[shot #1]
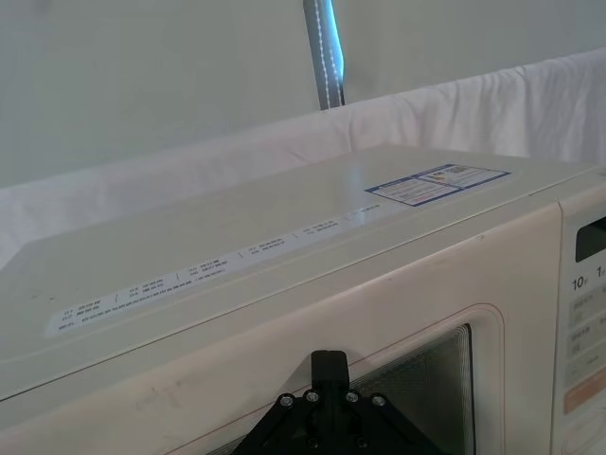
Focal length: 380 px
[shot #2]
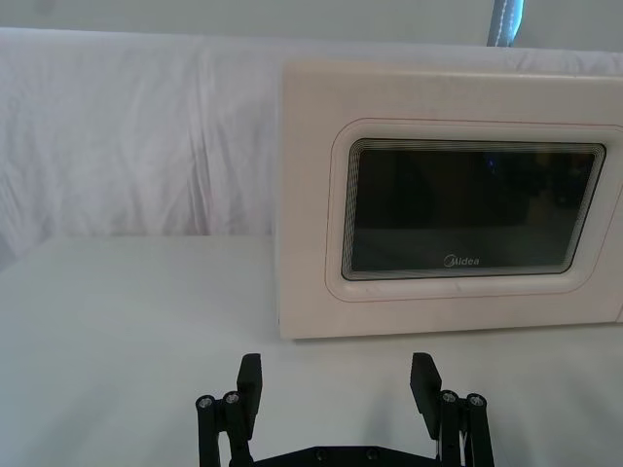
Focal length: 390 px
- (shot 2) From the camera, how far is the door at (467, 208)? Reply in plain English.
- The depth of the door at (467, 208) is 33.8cm.
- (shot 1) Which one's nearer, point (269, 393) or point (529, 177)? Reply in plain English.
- Between point (269, 393) and point (529, 177), the one closer to the camera is point (269, 393).
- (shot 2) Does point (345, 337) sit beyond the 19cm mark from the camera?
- Yes.
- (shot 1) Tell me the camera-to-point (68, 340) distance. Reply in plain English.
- The range from the camera to point (68, 340) is 17.8cm.
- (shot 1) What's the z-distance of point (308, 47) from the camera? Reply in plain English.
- The range from the camera to point (308, 47) is 74.5cm.
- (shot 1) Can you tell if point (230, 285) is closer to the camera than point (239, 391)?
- No.
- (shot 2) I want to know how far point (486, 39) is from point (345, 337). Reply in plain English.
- The distance from point (486, 39) to point (345, 337) is 79.9cm.
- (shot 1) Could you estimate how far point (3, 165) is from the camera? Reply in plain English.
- Point (3, 165) has a depth from the camera of 61.6cm.
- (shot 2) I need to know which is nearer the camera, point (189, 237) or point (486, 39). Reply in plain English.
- For point (189, 237) versus point (486, 39), closer to the camera is point (189, 237).
